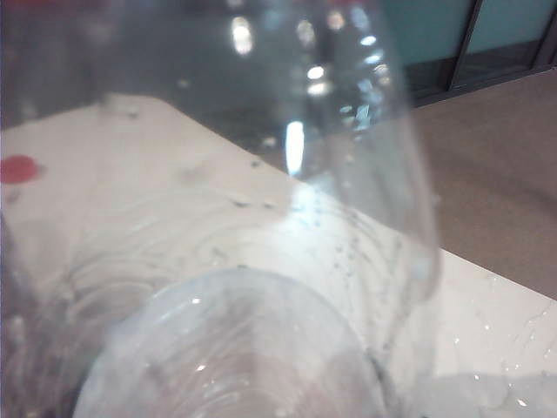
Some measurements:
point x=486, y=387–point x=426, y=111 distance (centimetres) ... 217.3
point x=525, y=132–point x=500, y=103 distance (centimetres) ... 38.7
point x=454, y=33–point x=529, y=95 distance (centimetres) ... 80.5
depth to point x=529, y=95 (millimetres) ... 2464
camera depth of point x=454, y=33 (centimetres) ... 203.2
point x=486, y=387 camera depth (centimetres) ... 22.4
